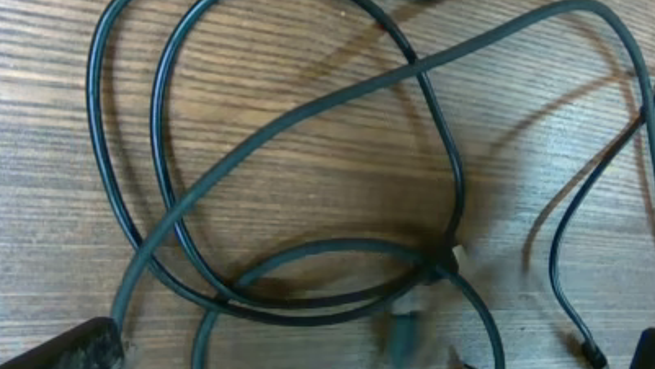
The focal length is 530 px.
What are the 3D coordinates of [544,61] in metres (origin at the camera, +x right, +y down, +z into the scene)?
(0.084, -0.048, 0.197)

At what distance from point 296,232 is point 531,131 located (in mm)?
101

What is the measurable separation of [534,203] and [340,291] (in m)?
0.089

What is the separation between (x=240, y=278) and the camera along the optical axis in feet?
0.593

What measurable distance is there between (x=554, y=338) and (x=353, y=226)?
122 millimetres

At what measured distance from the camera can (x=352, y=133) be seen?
0.180 metres

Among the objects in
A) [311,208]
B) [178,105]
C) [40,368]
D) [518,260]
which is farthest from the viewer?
[518,260]

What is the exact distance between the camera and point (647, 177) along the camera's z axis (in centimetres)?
23.2

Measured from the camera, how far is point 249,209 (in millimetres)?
176

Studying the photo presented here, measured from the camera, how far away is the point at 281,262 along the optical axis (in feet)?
0.602

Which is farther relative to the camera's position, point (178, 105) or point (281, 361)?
point (281, 361)

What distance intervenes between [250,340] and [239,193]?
5.3cm

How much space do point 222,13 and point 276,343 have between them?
0.113 metres

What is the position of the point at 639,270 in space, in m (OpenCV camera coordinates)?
(0.153, 0.043, 0.247)

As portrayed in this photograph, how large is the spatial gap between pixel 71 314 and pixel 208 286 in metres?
0.040

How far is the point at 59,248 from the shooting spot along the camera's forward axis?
0.162 m

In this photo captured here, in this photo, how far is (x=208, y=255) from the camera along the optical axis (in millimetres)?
176

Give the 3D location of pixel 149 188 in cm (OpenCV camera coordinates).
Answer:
(-5.3, 0.1, 16.5)

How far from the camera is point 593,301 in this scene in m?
0.241

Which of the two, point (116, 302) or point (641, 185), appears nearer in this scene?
point (116, 302)

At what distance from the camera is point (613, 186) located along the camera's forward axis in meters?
0.226

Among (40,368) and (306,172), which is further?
(306,172)

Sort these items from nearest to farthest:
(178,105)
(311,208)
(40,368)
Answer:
(40,368) < (178,105) < (311,208)
